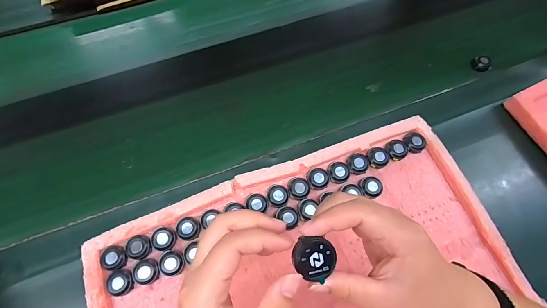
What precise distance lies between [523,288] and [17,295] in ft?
2.039

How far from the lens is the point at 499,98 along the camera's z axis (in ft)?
1.590

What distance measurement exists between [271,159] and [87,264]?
10.50 inches

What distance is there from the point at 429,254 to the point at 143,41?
0.566 meters

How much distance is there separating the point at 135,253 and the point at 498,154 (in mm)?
537

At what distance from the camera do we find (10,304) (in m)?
0.352

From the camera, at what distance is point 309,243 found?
19.5cm

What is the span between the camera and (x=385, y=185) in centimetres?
40.8

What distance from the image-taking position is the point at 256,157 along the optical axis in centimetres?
43.5

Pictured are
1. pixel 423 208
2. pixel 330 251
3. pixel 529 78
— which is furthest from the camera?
pixel 529 78

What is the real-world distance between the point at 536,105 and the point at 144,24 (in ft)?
2.264

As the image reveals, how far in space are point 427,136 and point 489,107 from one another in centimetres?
15.6

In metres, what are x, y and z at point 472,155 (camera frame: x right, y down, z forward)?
(0.314, 0.003, 0.455)

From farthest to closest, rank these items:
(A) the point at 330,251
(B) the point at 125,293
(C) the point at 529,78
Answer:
(C) the point at 529,78, (B) the point at 125,293, (A) the point at 330,251

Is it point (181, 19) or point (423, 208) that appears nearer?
point (423, 208)

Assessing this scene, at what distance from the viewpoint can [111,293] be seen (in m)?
0.337

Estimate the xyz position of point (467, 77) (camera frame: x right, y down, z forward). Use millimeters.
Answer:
(350, -137, 520)

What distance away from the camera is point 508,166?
0.435 metres

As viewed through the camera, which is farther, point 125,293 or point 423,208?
point 423,208

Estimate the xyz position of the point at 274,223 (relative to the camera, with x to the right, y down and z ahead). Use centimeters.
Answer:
(0.0, 5.1, 21.1)

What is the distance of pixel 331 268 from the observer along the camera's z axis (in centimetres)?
19.6

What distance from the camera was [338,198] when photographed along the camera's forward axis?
216 mm
